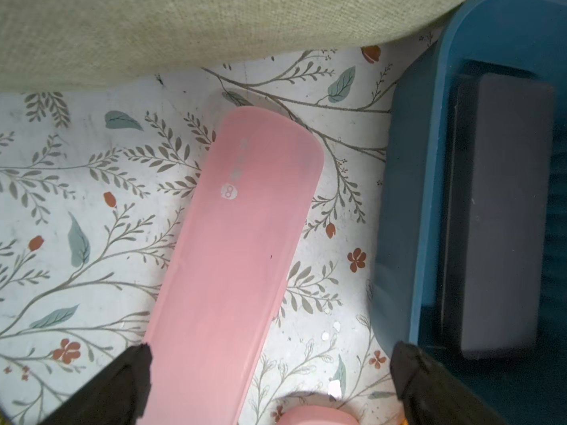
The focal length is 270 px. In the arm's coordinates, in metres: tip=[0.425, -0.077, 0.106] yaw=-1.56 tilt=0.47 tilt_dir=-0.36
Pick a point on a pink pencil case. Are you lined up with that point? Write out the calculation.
Pink pencil case: pixel (238, 261)
Going straight down, the gripper lands at: (254, 280)
Gap right in the picture ≈ -0.012 m
Gap up in the picture ≈ 0.012 m
Picture right, in the arm's axes = (cos(yaw), sin(yaw)) = (cos(-1.56), sin(-1.56)) = (0.011, -1.000)
Picture up, in the arm's axes = (-sin(yaw), cos(yaw)) = (1.000, 0.011)
Move = gap right × picture right + gap up × picture up = -0.012 × (0.011, -1.000) + 0.012 × (1.000, 0.011) = (0.012, 0.012) m
New position = tip + move = (0.425, -0.077) + (0.012, 0.012) = (0.437, -0.065) m
Length of the move = √(0.012² + 0.012²) = 0.017 m
Lined up (within 0.02 m)? 0.017 < 0.02, so yes
